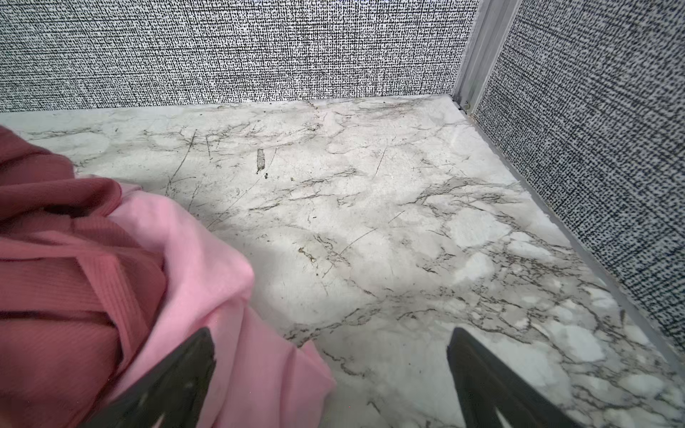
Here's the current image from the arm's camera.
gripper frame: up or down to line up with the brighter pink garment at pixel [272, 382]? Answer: down
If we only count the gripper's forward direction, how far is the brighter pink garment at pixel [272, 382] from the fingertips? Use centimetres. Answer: 1.5cm
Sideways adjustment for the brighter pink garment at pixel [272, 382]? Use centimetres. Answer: 3.2cm to the left
